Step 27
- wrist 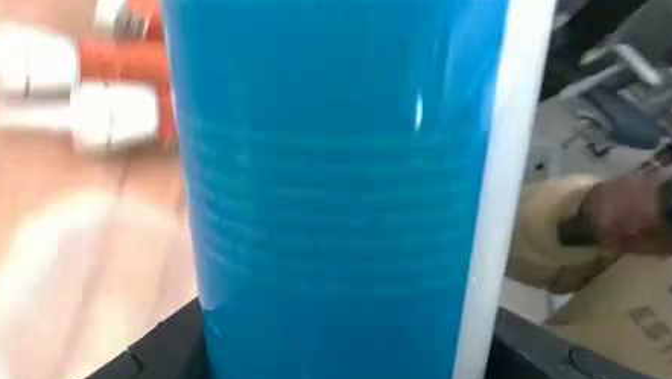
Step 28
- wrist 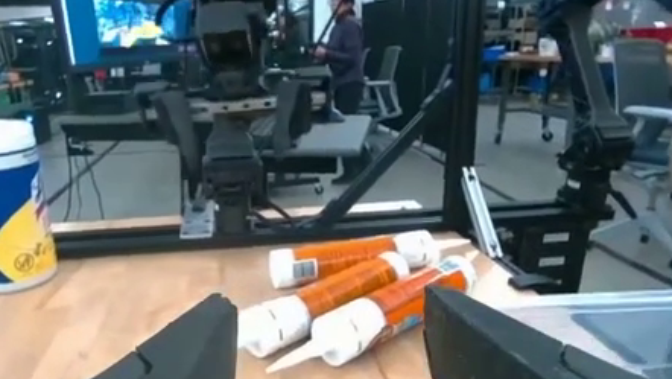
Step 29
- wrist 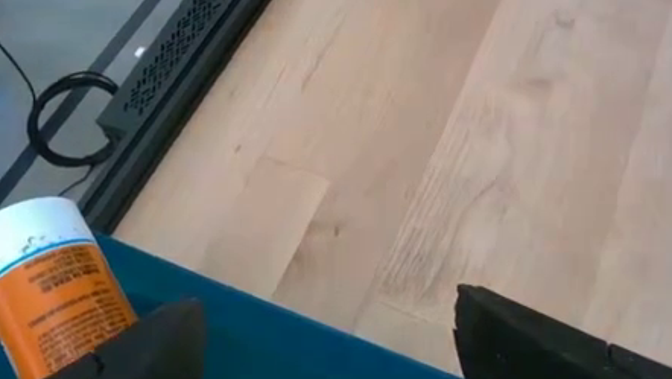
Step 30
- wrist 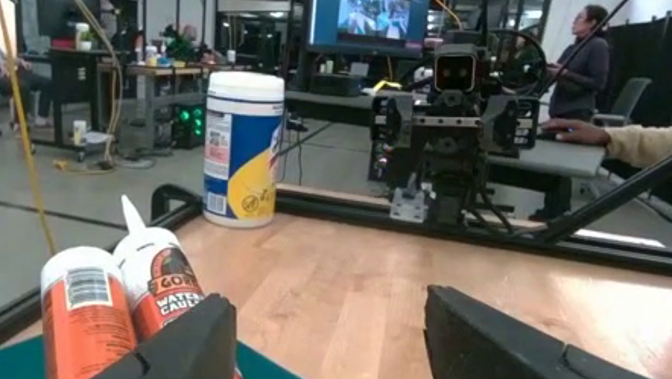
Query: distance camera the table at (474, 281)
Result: 24 inches.
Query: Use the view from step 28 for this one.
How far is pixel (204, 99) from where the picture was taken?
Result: 18 inches.
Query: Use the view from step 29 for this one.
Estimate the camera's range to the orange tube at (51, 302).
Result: 7 inches.
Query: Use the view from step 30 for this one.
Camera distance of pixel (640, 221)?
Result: 156 inches.
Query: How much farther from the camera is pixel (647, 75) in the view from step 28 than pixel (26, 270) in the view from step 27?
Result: 107 inches.
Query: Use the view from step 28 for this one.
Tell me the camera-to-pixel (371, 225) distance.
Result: 31 inches.
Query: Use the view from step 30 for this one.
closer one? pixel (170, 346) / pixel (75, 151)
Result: Pixel (170, 346).
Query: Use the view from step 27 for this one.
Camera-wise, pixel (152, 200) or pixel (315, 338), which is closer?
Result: Pixel (315, 338).
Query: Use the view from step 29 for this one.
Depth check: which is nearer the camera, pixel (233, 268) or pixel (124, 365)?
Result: Pixel (124, 365).
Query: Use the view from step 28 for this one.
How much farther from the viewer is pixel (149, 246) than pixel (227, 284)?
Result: 4 inches.
